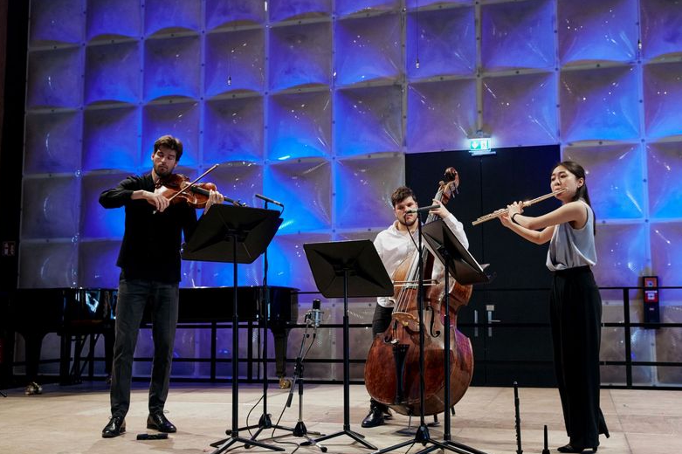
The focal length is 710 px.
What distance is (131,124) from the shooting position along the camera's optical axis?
8.93 m

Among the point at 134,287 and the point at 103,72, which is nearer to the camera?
the point at 134,287

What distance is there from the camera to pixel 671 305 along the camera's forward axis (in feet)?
23.5

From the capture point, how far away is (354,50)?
8.27 m

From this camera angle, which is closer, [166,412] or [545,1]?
[166,412]

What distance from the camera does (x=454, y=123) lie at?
791cm

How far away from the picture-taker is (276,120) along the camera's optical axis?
847 cm

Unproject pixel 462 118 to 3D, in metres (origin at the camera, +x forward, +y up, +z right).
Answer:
(7.90, 1.22, 1.36)

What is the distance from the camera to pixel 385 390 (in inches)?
161

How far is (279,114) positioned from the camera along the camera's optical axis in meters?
8.47

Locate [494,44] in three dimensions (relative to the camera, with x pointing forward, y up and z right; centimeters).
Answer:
(786, 204, 172)

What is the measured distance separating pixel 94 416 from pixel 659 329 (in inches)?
213

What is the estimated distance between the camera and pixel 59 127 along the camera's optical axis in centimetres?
919

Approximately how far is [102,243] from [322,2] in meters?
3.99

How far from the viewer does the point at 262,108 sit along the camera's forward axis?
8518mm

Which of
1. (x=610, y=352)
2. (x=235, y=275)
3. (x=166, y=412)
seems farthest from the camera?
(x=610, y=352)

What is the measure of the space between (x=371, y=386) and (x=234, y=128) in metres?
5.12

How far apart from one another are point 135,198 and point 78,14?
617cm

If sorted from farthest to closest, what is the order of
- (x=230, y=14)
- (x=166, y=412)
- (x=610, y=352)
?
(x=230, y=14), (x=610, y=352), (x=166, y=412)

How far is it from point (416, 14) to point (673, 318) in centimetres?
431

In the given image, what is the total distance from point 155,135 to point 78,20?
1.94 meters

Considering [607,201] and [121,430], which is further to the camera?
[607,201]

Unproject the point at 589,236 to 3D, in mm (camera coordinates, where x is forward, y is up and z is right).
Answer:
(3721, -49, 1313)
